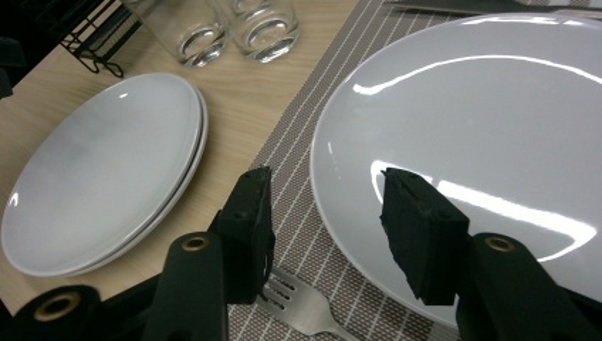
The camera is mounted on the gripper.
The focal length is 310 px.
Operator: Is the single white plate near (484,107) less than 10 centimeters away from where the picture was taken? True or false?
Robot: False
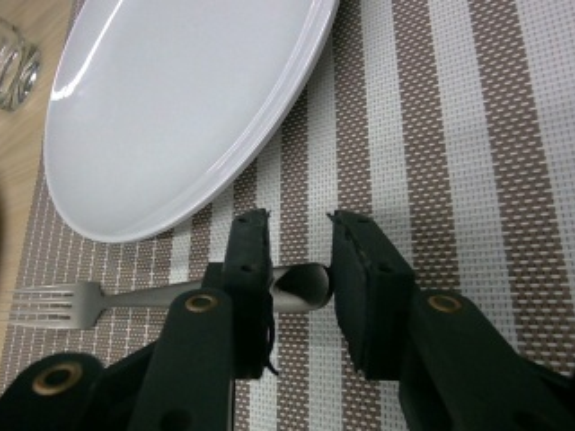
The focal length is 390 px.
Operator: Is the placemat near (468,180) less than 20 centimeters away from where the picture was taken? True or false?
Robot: True
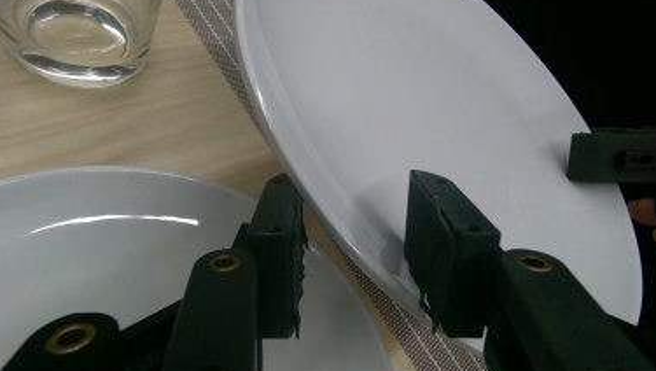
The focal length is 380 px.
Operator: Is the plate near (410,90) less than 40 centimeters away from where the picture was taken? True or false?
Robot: True
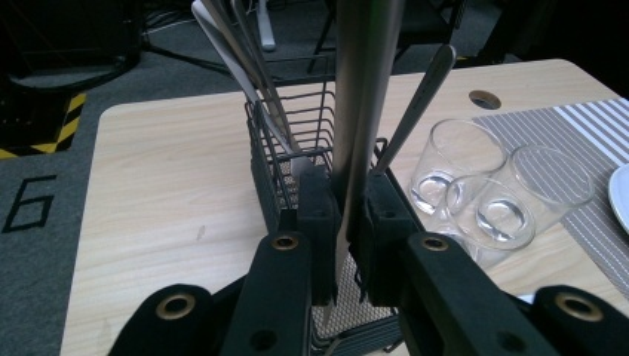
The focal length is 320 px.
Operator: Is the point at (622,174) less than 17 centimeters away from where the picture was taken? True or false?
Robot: False
